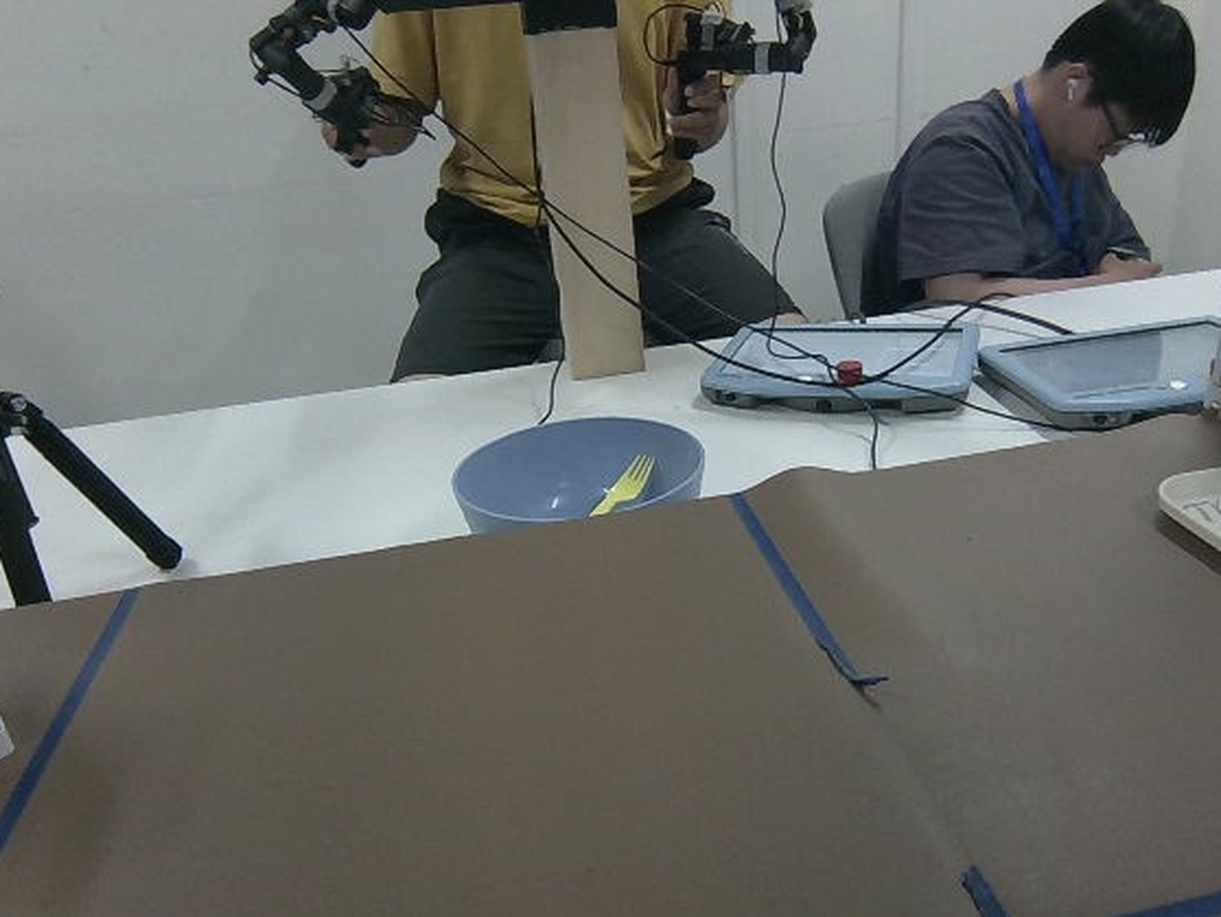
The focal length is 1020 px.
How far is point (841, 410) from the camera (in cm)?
108.7
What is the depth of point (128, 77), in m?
2.108
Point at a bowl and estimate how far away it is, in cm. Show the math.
Position in the image: (550, 471)
Opposite edges: (453, 488), (702, 448)
Apparent size = √((702 - 453)² + (488 - 448)²) = 252 px
True size ≈ 19.6 cm
Depth = focal length × true size / apparent size = 1020 × 19.6 / 252 = 79.3 cm
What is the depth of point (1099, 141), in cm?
156.3
